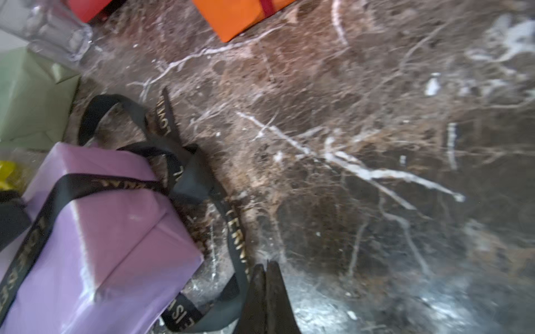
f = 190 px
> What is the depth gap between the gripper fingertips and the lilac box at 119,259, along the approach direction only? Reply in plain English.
To be level with the lilac box at 119,259, the gripper must still advance 0.6 inches.
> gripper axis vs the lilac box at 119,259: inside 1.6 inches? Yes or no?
No.
